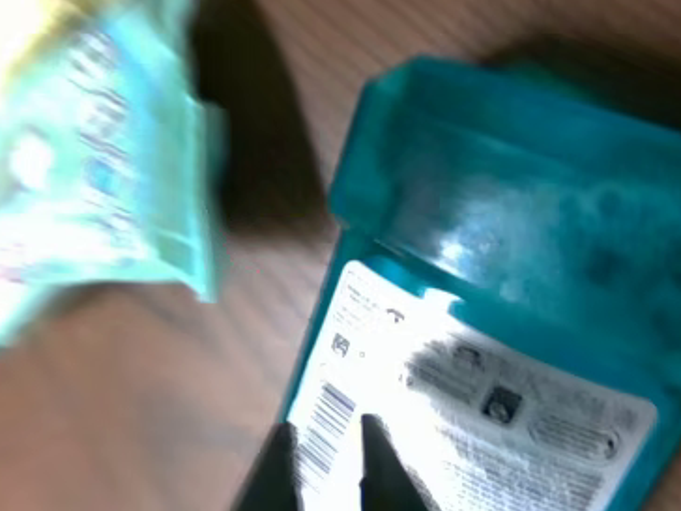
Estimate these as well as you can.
> Okay, the spot at (530, 57) versus the spot at (28, 423): which one's closer to the camera?
the spot at (530, 57)
> Okay, the spot at (100, 25) versus the spot at (391, 244): which one's closer to the camera?
the spot at (391, 244)
> Okay, the spot at (281, 27) versus the spot at (425, 465): which one's closer to the camera?
the spot at (425, 465)
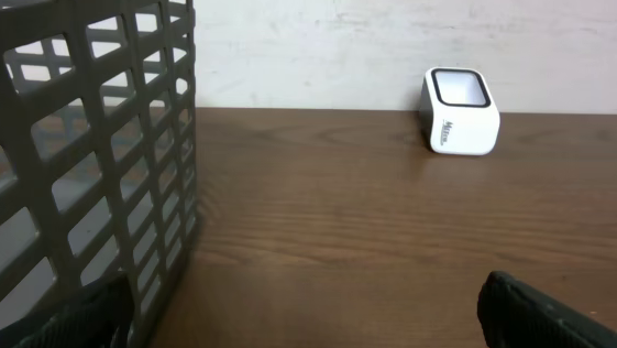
> Okay, the spot at (403, 295) versus the spot at (509, 57): which one's closer to the camera?
the spot at (403, 295)
> Okay, the spot at (248, 22) versus the spot at (442, 335): which one's closer to the camera?
the spot at (442, 335)
> Okay, the spot at (348, 57) versus the spot at (531, 323): which one's closer to the camera?
the spot at (531, 323)
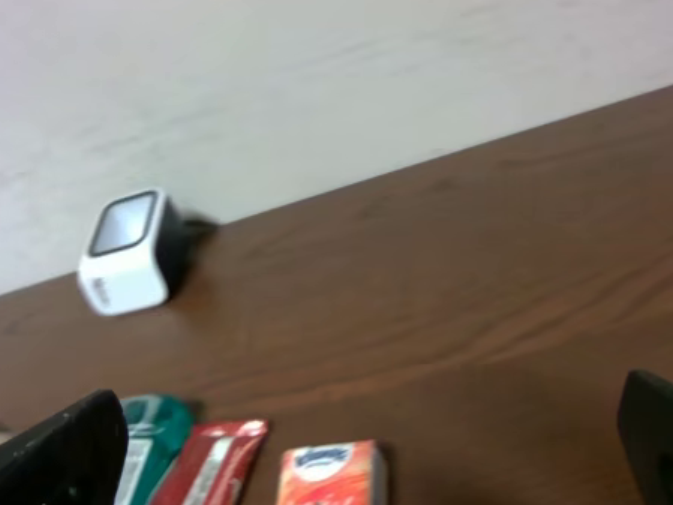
> Okay, the spot at (457, 325) versus the spot at (642, 168): which one's closer to the camera?
the spot at (457, 325)
> Okay, the spot at (346, 285) versus the spot at (592, 306): which one's closer to the camera?
the spot at (592, 306)
> Okay, the spot at (56, 273) versus the spot at (486, 75): which one's closer to the camera?
the spot at (486, 75)
